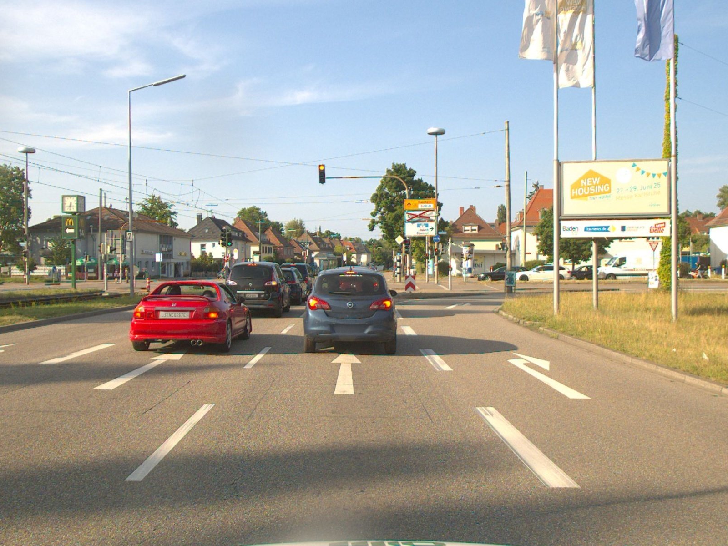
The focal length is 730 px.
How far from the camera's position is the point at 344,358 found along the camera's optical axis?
1231cm

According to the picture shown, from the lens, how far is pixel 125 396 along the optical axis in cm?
845

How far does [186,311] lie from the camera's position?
41.0 feet

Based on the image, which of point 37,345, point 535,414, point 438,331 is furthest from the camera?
point 438,331

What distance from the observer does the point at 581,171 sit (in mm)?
21274

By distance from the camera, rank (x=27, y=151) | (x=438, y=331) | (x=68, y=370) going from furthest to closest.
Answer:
(x=27, y=151) → (x=438, y=331) → (x=68, y=370)

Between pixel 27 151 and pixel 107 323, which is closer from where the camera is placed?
pixel 107 323

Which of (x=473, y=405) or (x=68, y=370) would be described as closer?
(x=473, y=405)

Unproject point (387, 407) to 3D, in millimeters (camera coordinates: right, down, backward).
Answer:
(262, 1415, -8124)

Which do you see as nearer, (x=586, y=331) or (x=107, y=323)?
(x=586, y=331)

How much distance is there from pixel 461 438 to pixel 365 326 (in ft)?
20.6

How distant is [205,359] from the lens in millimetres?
12016

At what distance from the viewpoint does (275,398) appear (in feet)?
28.5

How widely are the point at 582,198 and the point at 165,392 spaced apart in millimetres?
15622

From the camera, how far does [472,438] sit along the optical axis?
265 inches

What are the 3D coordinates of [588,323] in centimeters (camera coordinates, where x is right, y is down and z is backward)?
(545, 116, -1795)

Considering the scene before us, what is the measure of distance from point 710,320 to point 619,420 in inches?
609

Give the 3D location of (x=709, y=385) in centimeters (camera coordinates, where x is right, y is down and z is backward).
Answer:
(463, 144, -994)

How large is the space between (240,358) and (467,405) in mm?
4843

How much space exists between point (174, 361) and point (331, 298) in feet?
9.52

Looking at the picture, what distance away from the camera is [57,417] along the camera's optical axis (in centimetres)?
728

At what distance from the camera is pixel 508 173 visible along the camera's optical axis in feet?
146

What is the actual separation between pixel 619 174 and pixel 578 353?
916cm
